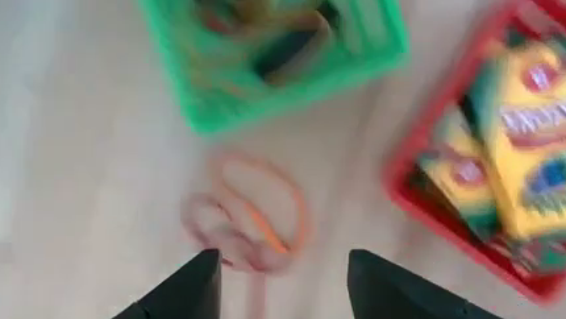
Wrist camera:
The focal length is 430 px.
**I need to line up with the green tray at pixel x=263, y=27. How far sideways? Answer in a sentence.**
Measured sideways from the fingers, the position of the green tray at pixel x=263, y=27 is 1 millimetre left.

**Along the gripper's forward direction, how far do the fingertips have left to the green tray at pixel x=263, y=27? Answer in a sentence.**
Projected onto the approach axis, the distance from the fingertips to the green tray at pixel x=263, y=27 comes to 168 millimetres.

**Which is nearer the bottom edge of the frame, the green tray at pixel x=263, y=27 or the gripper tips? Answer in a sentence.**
The gripper tips are closer to the bottom edge than the green tray at pixel x=263, y=27.

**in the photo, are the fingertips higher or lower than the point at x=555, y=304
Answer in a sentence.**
In the photo, the fingertips appear higher than the point at x=555, y=304.

